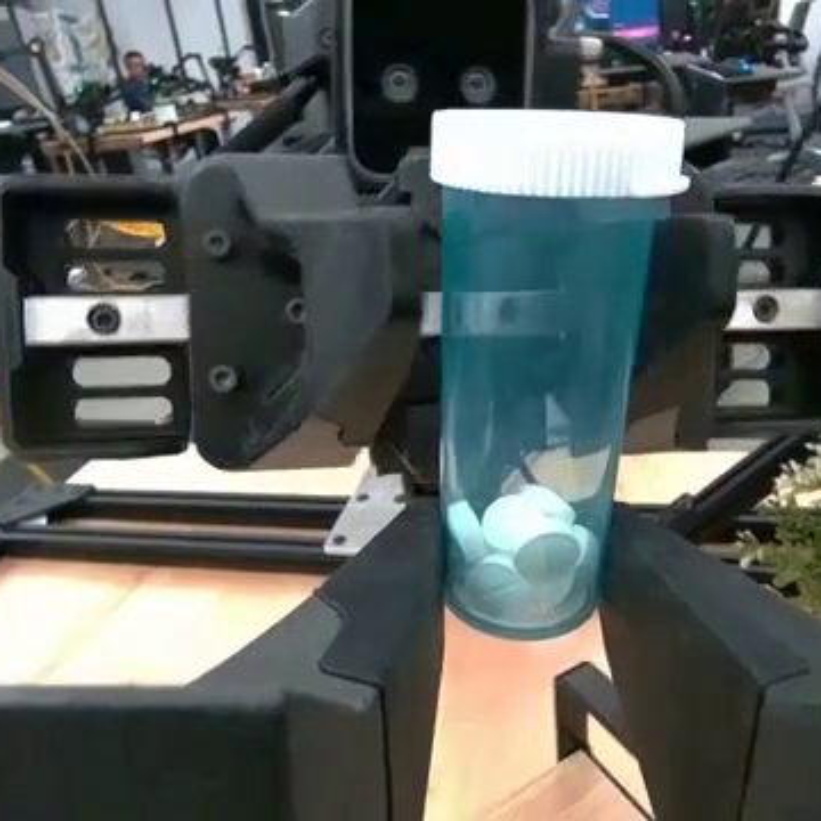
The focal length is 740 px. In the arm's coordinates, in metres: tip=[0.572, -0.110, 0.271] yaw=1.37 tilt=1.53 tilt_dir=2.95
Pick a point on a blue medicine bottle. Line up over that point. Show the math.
Blue medicine bottle: at (550, 388)
Spot straight below the gripper: below the image
Offset right in the image ≈ 0.004 m
Offset up in the image ≈ -0.014 m (measured in the arm's xy plane; from this camera angle, the point appears above the landing spot)
Image right, in the arm's axes = (cos(yaw), sin(yaw)) = (cos(1.37), sin(1.37)) = (0.199, 0.980)
Image up, in the arm's axes = (-sin(yaw), cos(yaw)) = (-0.980, 0.199)
Move = offset right × image right + offset up × image up = 0.004 × (0.199, 0.980) + (-0.014) × (-0.980, 0.199) = (0.015, 0.001) m
Goal = tip + move = (0.572, -0.110) + (0.015, 0.001) = (0.587, -0.109) m
Length of the move = √(0.015² + 0.001²) = 0.015 m
Already lined up (within 0.02 m)? 0.015 < 0.02, so yes
